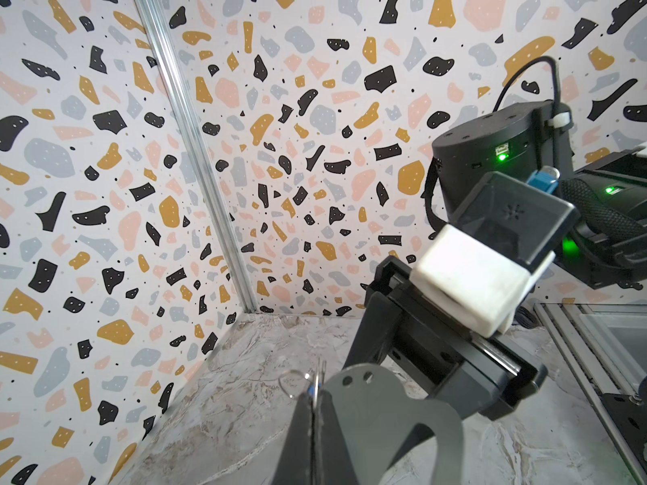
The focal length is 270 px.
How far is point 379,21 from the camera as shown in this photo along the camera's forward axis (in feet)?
1.62

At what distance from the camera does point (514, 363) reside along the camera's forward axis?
0.14 m

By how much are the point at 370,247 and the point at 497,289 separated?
58.4 centimetres

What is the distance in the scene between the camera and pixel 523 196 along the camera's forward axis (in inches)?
3.72

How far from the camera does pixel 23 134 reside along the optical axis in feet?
1.25

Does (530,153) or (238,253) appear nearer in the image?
(530,153)

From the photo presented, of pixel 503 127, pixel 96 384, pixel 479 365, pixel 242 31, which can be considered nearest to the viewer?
pixel 479 365

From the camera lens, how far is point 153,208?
0.56 m

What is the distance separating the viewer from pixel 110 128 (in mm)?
496

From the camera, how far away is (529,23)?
450mm

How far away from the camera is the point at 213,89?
24.34 inches

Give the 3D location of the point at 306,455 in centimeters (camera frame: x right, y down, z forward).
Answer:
(-0.4, 4.9, 6.4)

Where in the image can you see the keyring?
(294,383)

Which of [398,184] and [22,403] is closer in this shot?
[22,403]

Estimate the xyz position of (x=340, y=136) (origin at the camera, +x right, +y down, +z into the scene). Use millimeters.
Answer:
(33, -208, 590)

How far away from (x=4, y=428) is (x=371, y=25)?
2.612 feet

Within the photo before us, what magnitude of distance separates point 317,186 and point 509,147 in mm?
499

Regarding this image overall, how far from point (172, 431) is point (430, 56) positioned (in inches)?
31.16
